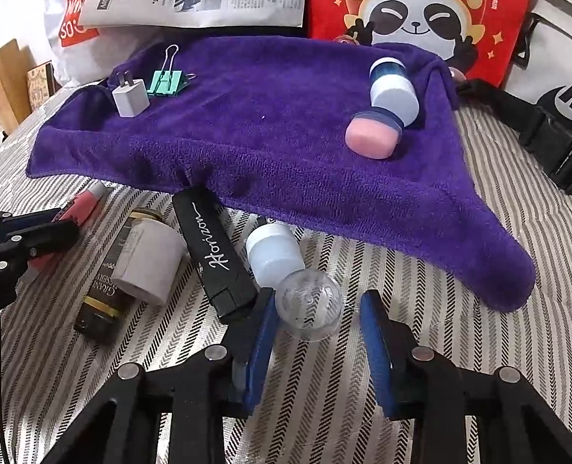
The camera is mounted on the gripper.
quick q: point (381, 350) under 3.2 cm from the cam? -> no
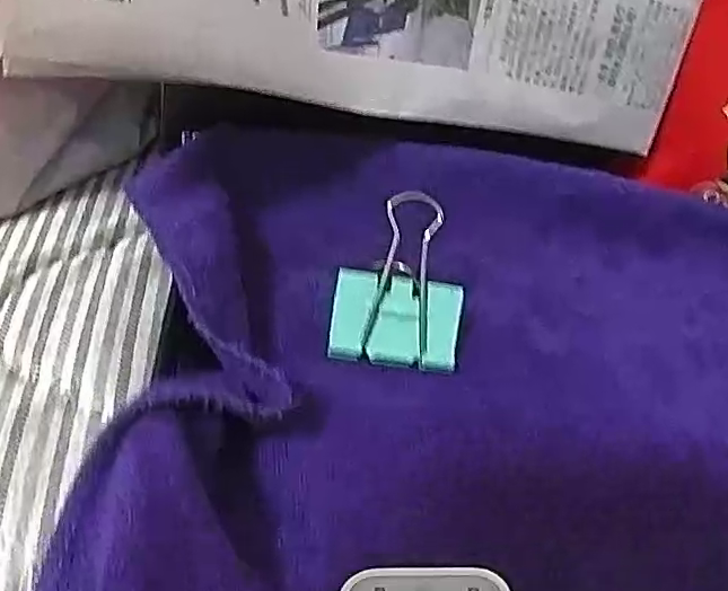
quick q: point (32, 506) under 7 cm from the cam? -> no
